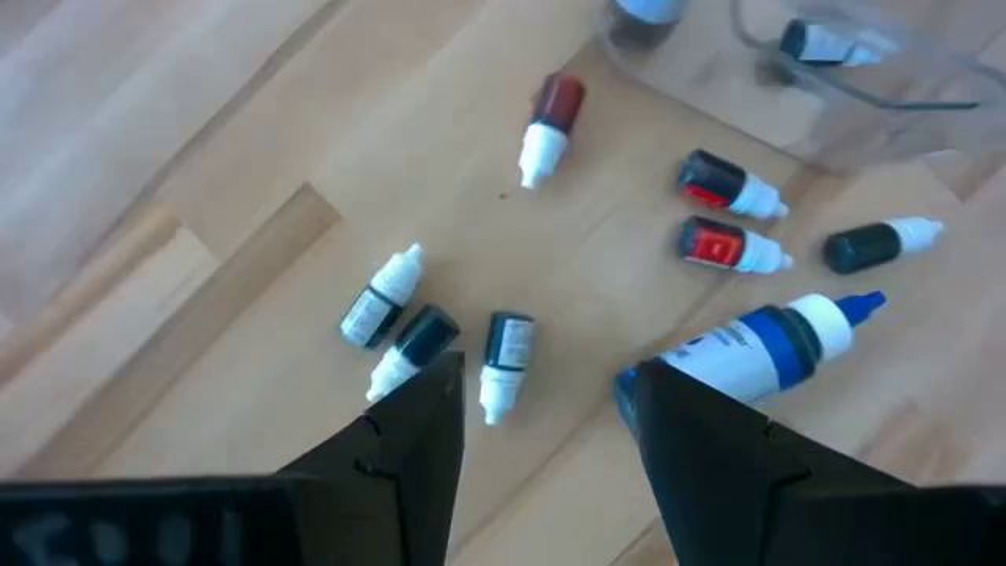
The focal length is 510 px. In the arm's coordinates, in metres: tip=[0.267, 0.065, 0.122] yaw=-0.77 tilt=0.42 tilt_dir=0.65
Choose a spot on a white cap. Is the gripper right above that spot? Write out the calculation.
White cap: pixel (815, 307)
Where the gripper would land: (516, 352)
Error right in the picture ≈ 0.125 m
Error up in the picture ≈ 0.018 m
Picture right, in the arm's axes = (cos(yaw), sin(yaw)) = (cos(-0.77), sin(-0.77)) = (0.718, -0.696)
Picture up, in the arm's axes = (-sin(yaw), cos(yaw)) = (0.696, 0.718)
Move = error right · picture right + error up · picture up = 0.125 · (0.718, -0.696) + 0.018 · (0.696, 0.718) = (0.102, -0.074) m
Target = tip + move = (0.267, 0.065) + (0.102, -0.074) = (0.369, -0.009) m
Length of the move = √(0.102² + (-0.074)²) = 0.126 m
Lined up (within 0.02 m)? 0.126 ≥ 0.02, so no
